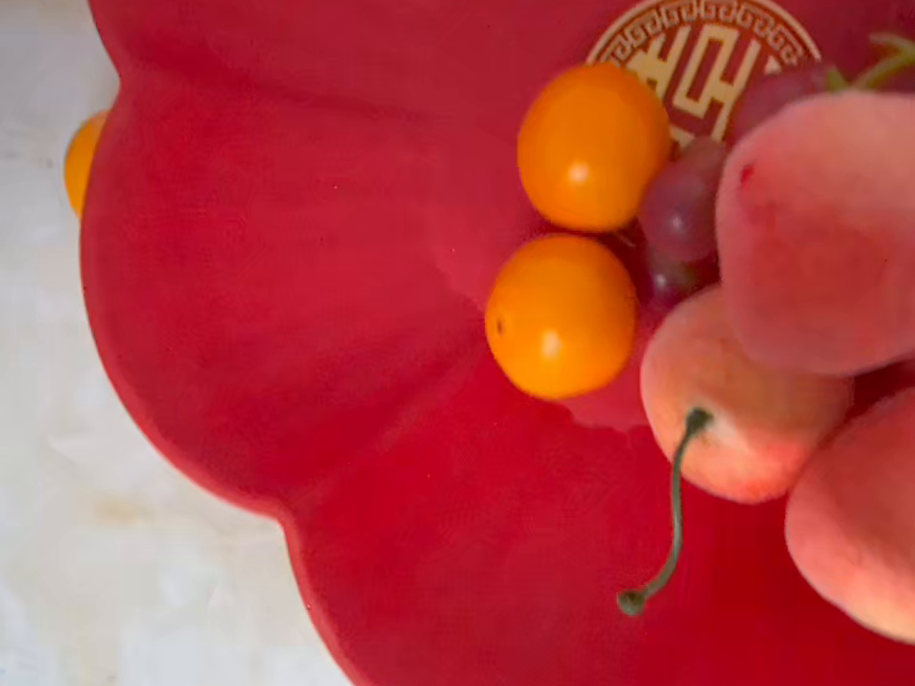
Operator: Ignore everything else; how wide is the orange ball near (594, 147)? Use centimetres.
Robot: 2.9
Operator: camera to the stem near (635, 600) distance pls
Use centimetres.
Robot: 15.9
